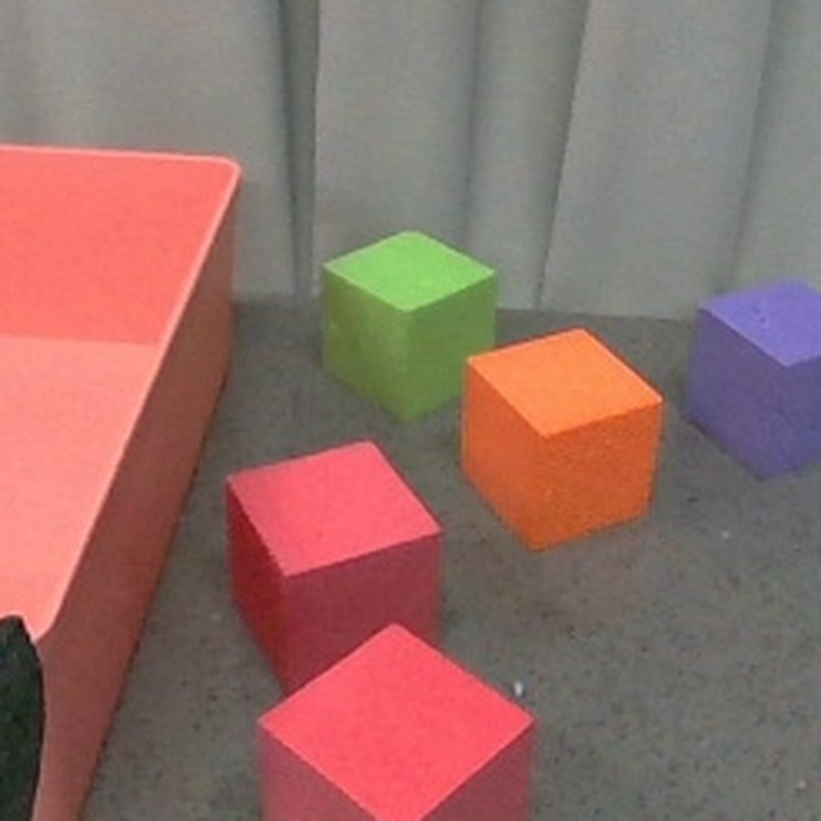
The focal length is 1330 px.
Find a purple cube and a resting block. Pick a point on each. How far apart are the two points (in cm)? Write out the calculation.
Purple cube: at (779, 367), depth: about 57.4 cm
Resting block: at (566, 423), depth: about 52.6 cm
Gap in the image plane: about 9.9 cm
Depth gap = 57.4 - 52.6 = 4.8 cm
Total distance = sqrt(gap in the image plane^2 + depth gap^2) = sqrt(9.9^2 + 4.8^2) = 11.0 cm
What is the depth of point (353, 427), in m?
0.628
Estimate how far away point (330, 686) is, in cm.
40.0
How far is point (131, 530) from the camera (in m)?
0.456
